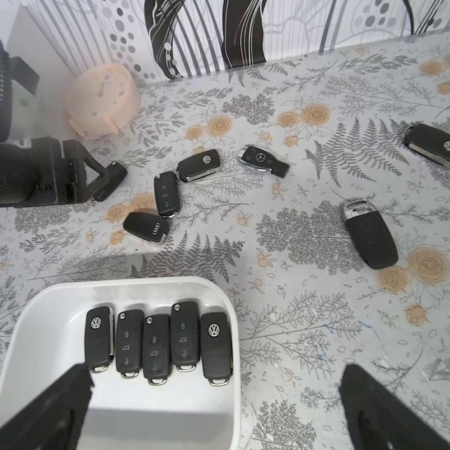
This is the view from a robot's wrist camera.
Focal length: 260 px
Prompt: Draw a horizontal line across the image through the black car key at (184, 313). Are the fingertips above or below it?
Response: below

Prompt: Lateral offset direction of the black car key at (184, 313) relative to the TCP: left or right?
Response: left

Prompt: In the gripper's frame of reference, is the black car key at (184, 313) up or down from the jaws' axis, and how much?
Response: 0.127 metres down

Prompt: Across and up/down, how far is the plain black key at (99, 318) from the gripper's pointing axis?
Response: 0.144 metres left / 0.145 metres down

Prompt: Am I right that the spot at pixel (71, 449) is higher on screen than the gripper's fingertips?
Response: no

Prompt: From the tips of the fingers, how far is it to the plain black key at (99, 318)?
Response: 0.271 metres

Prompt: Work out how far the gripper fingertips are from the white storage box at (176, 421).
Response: 0.231 metres

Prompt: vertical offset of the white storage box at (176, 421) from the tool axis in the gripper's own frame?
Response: 0.204 metres down

